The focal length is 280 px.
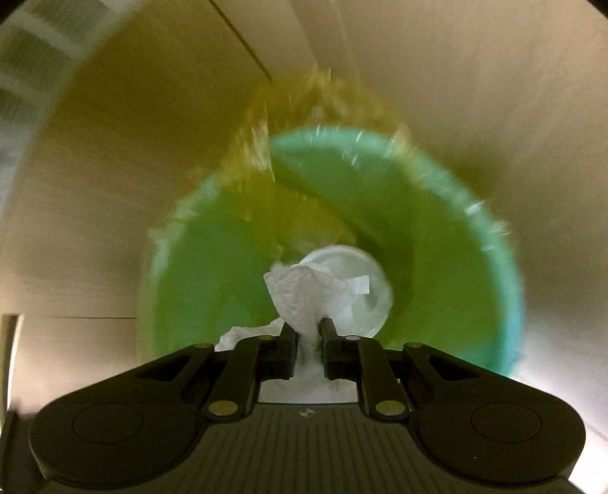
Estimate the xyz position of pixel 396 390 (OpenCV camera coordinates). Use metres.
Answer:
(0.021, 0.032, 0.061)

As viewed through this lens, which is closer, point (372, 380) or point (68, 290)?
point (372, 380)

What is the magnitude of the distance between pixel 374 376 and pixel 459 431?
0.092 feet

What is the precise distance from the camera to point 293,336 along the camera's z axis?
0.10 m

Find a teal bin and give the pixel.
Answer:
(474, 243)

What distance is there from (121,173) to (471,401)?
0.23 m

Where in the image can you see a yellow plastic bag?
(288,212)

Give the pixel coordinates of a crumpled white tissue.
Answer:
(304,294)

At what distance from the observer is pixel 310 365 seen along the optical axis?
10.7 cm

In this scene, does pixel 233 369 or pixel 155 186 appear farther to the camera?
pixel 155 186

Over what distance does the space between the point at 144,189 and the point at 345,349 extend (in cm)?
19.4

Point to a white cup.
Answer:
(379,303)

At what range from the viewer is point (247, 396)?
6.0 centimetres

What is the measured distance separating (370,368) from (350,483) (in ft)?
0.12

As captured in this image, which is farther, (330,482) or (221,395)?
(221,395)

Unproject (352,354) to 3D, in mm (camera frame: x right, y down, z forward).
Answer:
(15, 32, 90)

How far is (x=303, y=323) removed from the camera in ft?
0.36

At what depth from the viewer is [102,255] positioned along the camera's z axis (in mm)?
206

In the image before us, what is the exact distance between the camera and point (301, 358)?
107 mm

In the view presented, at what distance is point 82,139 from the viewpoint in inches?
4.99

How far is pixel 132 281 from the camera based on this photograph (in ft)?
0.83
